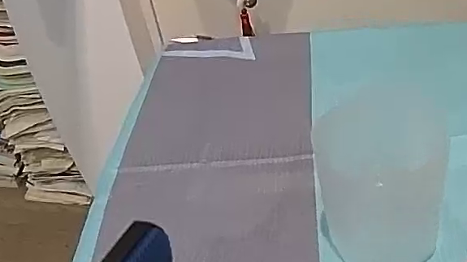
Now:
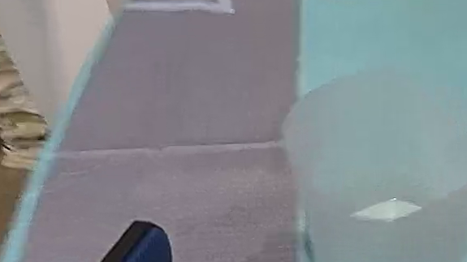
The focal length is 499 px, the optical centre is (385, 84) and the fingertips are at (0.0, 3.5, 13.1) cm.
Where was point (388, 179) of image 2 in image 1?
[381, 174]
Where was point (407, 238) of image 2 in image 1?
[396, 215]
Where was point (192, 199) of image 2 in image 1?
[231, 200]
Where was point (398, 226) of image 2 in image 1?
[390, 207]
